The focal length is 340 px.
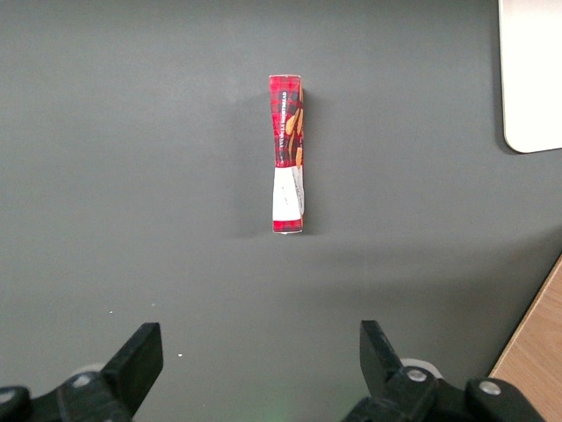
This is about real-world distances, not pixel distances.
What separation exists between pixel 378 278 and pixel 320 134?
25.7 cm

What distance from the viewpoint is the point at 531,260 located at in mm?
558

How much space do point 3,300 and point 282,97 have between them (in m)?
0.618

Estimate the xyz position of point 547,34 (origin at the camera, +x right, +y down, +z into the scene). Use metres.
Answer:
(0.381, -0.261, 0.492)

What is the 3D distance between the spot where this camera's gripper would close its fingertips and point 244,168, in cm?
41.3

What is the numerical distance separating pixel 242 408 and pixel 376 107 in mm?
580

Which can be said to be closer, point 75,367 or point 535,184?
point 535,184

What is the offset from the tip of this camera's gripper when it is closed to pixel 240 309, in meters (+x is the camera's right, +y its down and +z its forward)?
(-0.064, 0.111, 0.433)

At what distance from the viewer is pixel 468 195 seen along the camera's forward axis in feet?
1.781

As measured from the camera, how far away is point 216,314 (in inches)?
23.64

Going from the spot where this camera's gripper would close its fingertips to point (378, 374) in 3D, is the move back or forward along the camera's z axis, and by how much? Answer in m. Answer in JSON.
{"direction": "back", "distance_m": 0.045}

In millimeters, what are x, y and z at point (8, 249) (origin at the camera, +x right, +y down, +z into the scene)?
(-484, 59, 595)

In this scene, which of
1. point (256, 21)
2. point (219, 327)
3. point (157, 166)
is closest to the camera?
point (256, 21)

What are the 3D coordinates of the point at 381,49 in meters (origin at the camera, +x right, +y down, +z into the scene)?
(0.148, -0.250, 0.511)

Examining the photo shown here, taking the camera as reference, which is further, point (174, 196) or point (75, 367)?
point (75, 367)

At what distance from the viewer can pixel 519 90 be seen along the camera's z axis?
50.7 centimetres

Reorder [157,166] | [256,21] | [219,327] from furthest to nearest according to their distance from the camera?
[219,327]
[157,166]
[256,21]

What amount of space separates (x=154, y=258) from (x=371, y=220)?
1.226 feet

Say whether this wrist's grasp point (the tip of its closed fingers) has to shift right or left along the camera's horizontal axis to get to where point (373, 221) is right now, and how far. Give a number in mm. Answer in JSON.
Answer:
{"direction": "right", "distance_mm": 160}

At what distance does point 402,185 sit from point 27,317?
2.307ft

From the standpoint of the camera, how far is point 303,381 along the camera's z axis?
0.617 meters

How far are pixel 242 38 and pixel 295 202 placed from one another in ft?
0.893

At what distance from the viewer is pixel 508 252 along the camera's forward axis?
0.557 meters

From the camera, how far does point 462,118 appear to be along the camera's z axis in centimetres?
52.2

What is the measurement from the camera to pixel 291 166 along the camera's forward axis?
453mm

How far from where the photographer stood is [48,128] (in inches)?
21.82

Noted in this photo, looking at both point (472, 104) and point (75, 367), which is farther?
point (75, 367)
